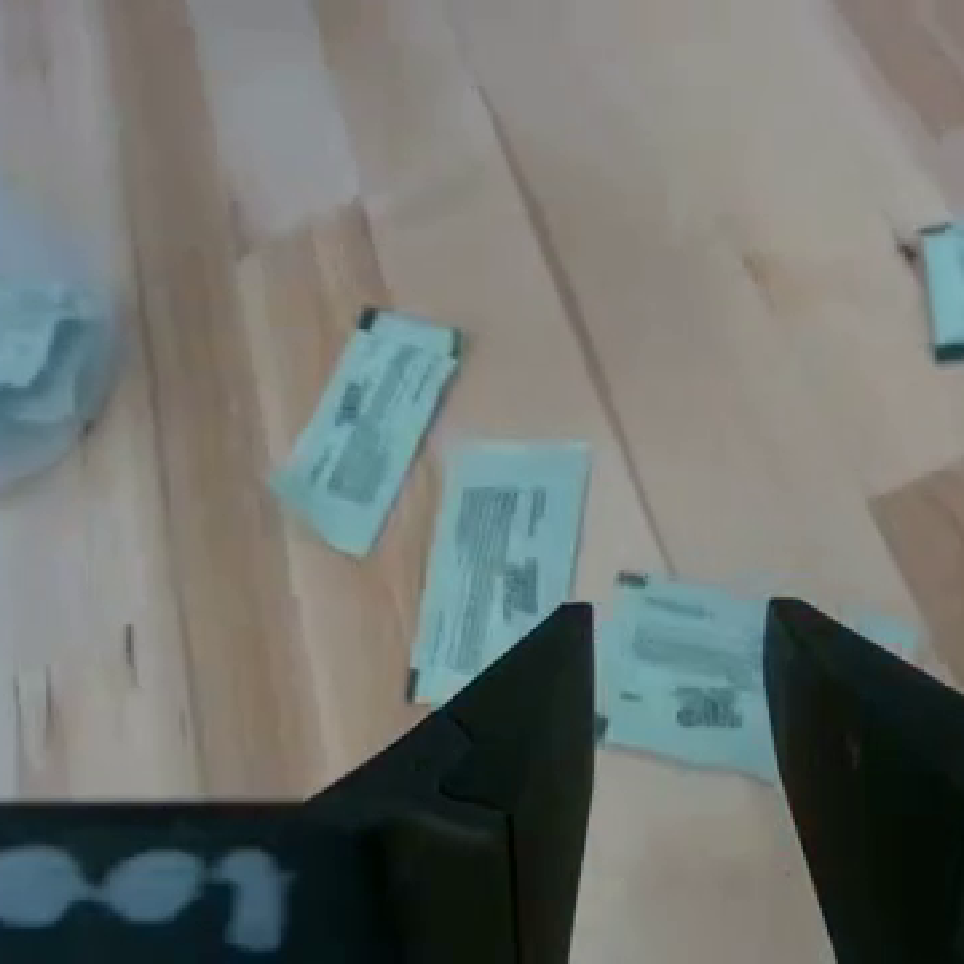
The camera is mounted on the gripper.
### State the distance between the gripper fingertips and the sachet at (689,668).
6.9cm

